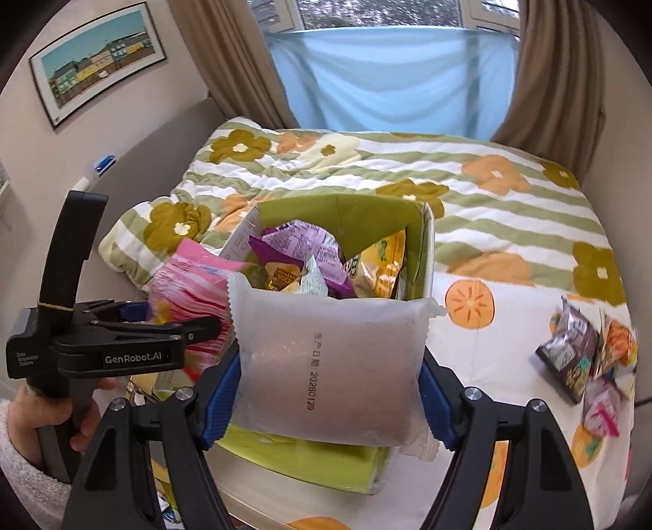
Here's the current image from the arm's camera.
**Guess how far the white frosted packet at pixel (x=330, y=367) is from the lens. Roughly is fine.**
Approximately 10 centimeters.

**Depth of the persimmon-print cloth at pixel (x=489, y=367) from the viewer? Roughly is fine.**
Somewhere near 26 centimeters.

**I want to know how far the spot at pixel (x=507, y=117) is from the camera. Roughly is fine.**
The depth is 76 centimeters.

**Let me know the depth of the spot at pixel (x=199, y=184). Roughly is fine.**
Close to 93 centimeters.

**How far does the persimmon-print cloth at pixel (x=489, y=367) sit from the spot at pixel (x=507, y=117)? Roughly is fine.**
119 centimeters

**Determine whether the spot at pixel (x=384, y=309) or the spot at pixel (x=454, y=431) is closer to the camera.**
Closer: the spot at pixel (x=454, y=431)

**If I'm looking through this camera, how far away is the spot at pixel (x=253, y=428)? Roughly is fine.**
The depth is 10 centimeters.

